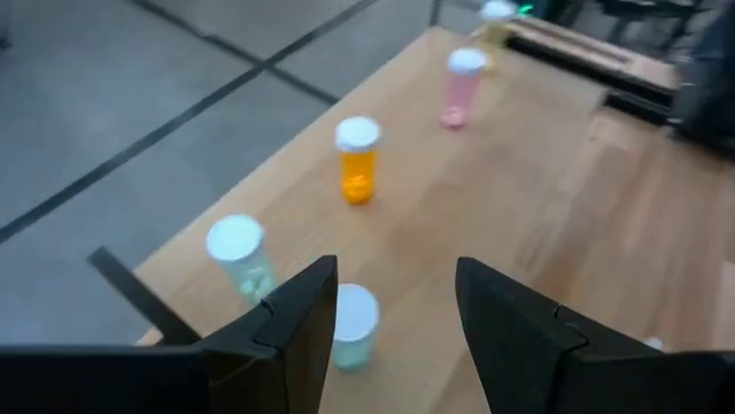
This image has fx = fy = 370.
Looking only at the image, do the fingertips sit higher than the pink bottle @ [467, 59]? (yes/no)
No.
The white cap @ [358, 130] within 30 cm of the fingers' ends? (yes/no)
Yes.
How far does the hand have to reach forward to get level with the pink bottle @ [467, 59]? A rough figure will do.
Moving straight along its axis, the tool tip reaches the level of the pink bottle @ [467, 59] after 0.20 m.
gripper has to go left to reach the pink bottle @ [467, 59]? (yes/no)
No.
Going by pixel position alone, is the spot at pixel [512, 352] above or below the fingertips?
The spot at pixel [512, 352] appears below the fingertips in the camera image.
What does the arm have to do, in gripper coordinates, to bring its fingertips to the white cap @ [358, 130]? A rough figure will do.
The fingertips will meet the white cap @ [358, 130] after a gripper-frame move of 0.02 m left, 0.02 m up and 0.14 m forward.
